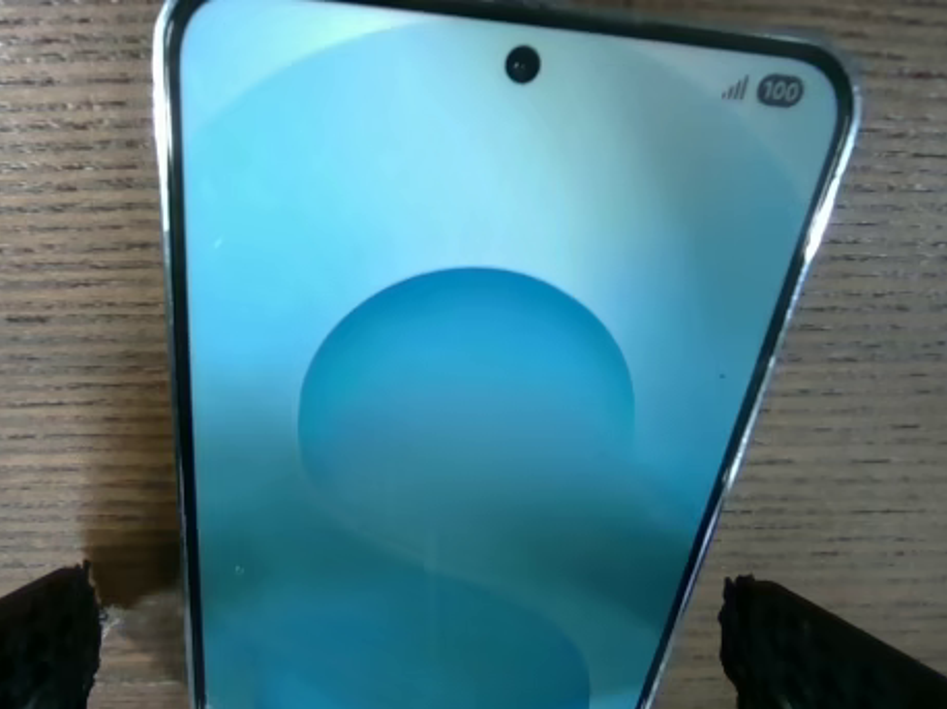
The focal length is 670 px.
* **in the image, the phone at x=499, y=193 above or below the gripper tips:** above
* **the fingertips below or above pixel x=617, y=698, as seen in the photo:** above
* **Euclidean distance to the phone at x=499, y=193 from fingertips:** 5.9cm
